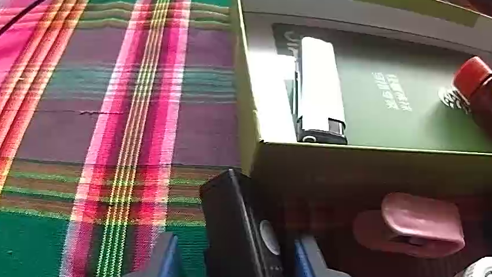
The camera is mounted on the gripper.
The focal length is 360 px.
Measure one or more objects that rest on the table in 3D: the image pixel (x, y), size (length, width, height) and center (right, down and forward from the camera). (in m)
- pink plastic clip: [410, 225]; [0.046, 0.017, 0.025]; [0.065, 0.037, 0.129] m

